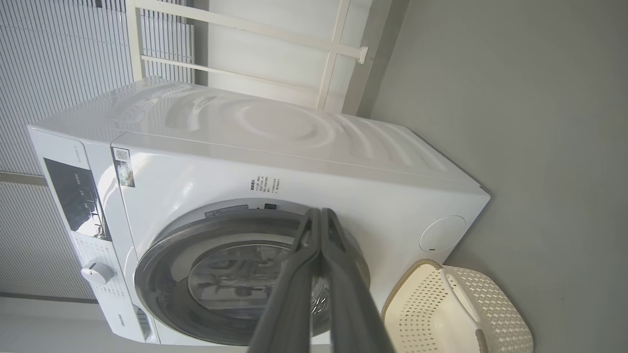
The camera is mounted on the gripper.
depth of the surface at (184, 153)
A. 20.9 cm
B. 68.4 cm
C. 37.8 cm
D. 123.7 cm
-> C.
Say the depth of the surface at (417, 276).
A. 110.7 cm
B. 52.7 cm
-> B.
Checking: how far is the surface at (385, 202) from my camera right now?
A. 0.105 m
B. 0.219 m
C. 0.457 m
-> C.
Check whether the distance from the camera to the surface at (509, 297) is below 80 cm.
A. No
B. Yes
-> B.
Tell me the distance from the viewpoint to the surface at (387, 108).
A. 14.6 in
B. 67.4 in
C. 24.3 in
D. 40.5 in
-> D.
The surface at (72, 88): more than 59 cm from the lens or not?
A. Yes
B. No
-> A.
